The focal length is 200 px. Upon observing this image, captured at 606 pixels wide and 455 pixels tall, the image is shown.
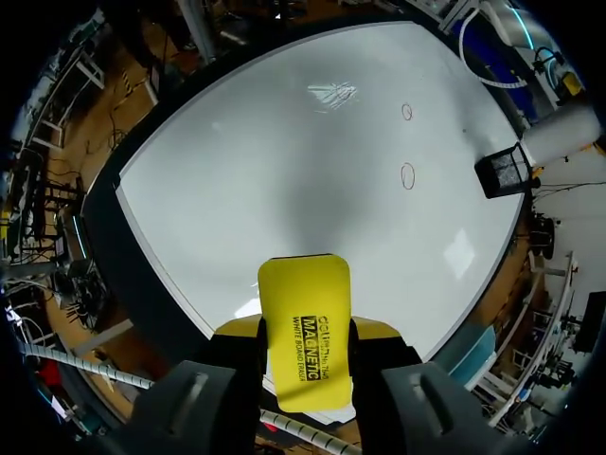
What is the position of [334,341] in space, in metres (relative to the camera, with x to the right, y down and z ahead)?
(0.014, 0.056, 0.091)

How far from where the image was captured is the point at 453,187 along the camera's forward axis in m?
0.257

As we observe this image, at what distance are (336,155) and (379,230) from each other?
0.110 metres

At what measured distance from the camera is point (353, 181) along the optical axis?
0.798 feet

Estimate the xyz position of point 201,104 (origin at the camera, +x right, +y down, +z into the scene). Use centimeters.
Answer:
(-16.4, -19.6, 22.9)

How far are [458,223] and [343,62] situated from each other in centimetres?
33.4

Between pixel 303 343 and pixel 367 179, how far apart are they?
215mm

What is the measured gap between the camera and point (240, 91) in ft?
0.767

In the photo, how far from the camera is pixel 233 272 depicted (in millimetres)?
229

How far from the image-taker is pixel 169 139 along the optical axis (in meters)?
0.224

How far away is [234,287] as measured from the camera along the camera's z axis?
22.9 centimetres

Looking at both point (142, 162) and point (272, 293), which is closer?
point (272, 293)

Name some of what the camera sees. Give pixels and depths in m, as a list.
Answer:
- eraser (305, 312): 0.089 m

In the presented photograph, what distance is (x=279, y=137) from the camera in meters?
0.237

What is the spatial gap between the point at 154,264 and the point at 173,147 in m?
0.172

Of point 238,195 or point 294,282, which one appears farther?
point 238,195

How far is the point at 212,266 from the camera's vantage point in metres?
0.227

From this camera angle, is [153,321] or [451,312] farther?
[451,312]
